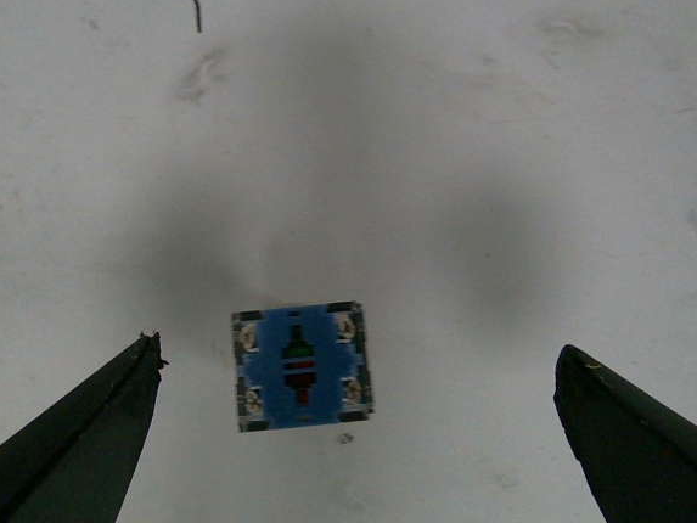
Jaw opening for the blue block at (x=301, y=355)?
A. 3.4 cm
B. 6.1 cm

A.

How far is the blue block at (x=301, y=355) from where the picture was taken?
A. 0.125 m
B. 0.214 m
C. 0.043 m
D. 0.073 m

A.

